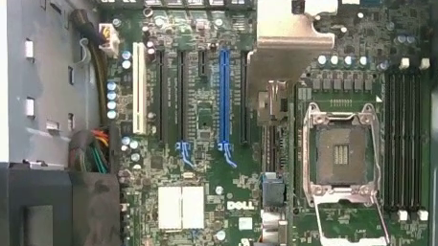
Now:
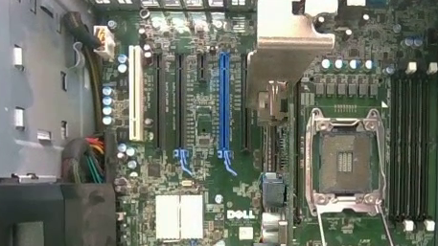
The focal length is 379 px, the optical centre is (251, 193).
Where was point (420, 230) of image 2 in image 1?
[414, 220]
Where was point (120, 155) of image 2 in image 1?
[124, 148]
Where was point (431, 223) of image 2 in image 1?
[425, 213]
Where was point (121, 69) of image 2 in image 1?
[125, 65]
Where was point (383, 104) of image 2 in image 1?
[378, 99]
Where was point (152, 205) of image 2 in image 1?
[155, 196]
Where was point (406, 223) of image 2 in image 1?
[401, 213]
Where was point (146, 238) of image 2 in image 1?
[148, 229]
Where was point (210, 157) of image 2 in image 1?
[211, 150]
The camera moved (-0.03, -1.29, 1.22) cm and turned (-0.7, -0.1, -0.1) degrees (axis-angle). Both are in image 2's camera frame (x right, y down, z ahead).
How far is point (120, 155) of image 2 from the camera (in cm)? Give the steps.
Same point in image 1: (124, 148)
Lens distortion: small
Without the rotation = (124, 148) rotated by (0.7, 0.1, 0.1) degrees = (125, 143)
Parallax in y = 143 − 155 = -12 px
Pixels from centre = 143 − 193 = -50 px
Depth = (focal length × move down − pixels from centre × move ahead) / parallax = (379 × (-1.29) − (-50) × 1.22) / (-12) = (-488.91 − (-61)) / (-12) = -427.91 / (-12) = 35.7 cm
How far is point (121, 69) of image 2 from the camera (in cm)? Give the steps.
Same point in image 1: (125, 65)
Lens distortion: small
Without the rotation = (125, 65) rotated by (0.7, 0.1, 0.1) degrees = (125, 60)
Parallax in y = 60 − 69 = -9 px, too small to triangulate
Depth by eye ≈ 34.6 cm
